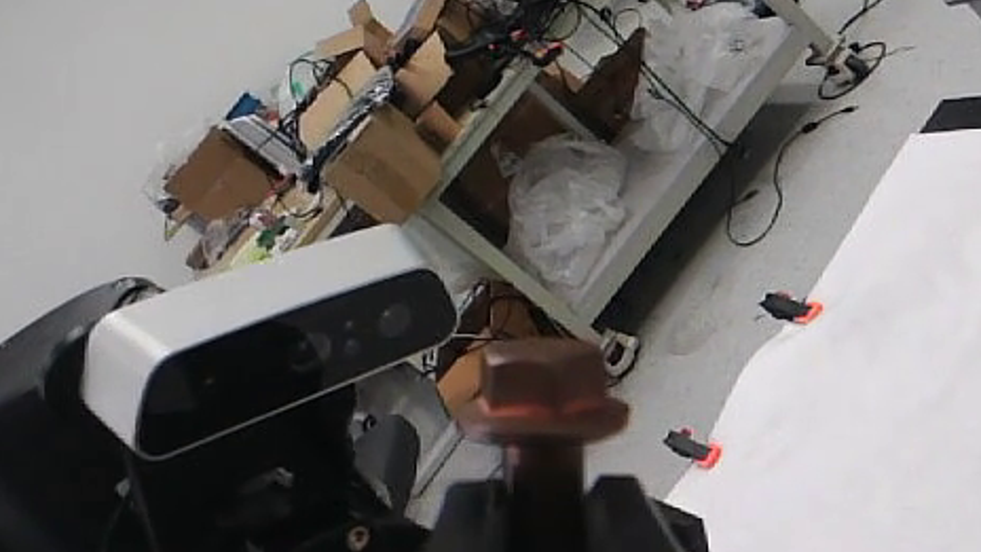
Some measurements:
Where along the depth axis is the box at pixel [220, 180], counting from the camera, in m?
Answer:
Approximately 3.214 metres
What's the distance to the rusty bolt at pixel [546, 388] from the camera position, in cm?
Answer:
Approximately 10.6 centimetres
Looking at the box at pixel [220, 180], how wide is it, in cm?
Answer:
Approximately 22.6 centimetres
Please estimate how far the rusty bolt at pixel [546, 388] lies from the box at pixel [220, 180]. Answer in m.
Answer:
Approximately 3.259 metres
